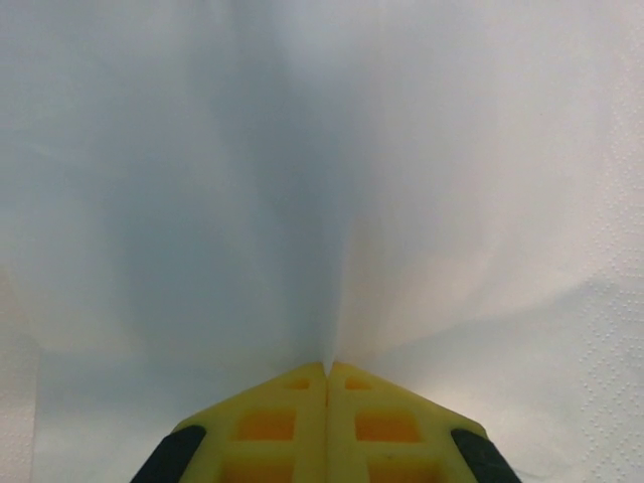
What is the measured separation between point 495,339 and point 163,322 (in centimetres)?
8.2

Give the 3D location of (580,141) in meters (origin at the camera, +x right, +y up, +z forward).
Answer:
(0.065, 0.025, 0.097)

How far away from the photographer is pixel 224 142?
0.094 m

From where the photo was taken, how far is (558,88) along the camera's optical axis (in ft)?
0.315

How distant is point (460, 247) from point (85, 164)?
0.094 metres

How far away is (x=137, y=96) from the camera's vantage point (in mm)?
93

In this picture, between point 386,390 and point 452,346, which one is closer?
point 386,390

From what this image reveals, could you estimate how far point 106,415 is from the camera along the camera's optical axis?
9.8 centimetres

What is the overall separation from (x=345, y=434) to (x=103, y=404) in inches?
2.77

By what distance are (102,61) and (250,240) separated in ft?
0.183

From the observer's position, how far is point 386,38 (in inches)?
3.76

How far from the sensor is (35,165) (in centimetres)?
9.4

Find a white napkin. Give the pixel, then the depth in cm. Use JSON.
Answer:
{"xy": [452, 201], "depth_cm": 9.7}

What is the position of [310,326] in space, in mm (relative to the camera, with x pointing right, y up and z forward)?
(-3, -21, 95)

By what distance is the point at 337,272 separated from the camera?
3.74 inches

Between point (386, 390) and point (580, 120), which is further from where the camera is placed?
point (580, 120)

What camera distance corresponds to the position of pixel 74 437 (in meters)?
0.100
